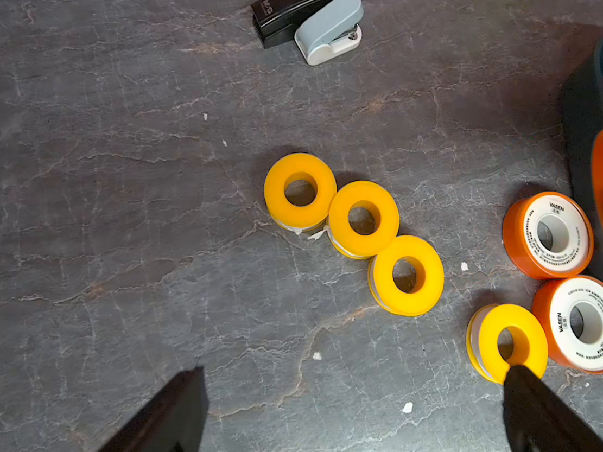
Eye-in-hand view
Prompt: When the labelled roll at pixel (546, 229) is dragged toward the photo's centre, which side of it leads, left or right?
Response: left

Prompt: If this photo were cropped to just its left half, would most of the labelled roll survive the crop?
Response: no

